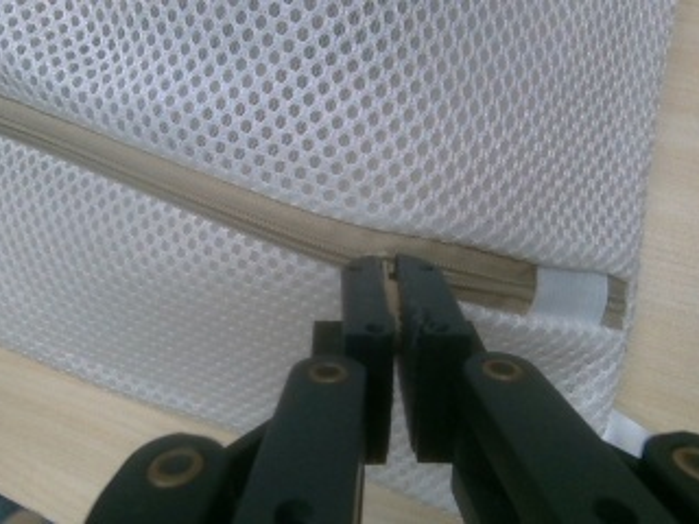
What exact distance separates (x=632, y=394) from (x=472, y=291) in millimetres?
74

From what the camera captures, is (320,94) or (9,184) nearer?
(320,94)

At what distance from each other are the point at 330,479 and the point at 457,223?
0.07 metres

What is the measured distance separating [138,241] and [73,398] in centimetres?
9.8

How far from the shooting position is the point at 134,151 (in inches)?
4.91

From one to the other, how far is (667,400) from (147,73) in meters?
0.17

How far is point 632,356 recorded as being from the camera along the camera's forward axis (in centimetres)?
14.9

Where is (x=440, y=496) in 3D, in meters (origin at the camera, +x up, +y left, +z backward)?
(-0.062, -0.024, -0.125)

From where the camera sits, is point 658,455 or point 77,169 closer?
point 658,455

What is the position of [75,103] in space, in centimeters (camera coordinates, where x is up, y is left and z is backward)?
(4.1, 7.1, -12.1)

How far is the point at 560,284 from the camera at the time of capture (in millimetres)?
120

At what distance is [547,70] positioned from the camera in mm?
113

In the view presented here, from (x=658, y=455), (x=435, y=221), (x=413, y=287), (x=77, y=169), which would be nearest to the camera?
(x=658, y=455)

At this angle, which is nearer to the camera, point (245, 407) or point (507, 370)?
point (507, 370)

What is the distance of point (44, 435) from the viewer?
187 mm

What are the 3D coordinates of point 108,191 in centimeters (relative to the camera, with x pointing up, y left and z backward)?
(2.0, 6.7, -12.9)

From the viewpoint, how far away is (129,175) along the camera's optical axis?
0.414ft

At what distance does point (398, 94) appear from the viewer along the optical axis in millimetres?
105

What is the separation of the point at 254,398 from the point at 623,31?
14.0 centimetres

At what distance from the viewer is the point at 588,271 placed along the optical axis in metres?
0.12

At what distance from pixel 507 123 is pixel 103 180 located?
0.350 ft

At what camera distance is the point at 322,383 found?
0.07 metres

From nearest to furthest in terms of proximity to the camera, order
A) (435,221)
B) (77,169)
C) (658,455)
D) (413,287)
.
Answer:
(658,455), (413,287), (435,221), (77,169)
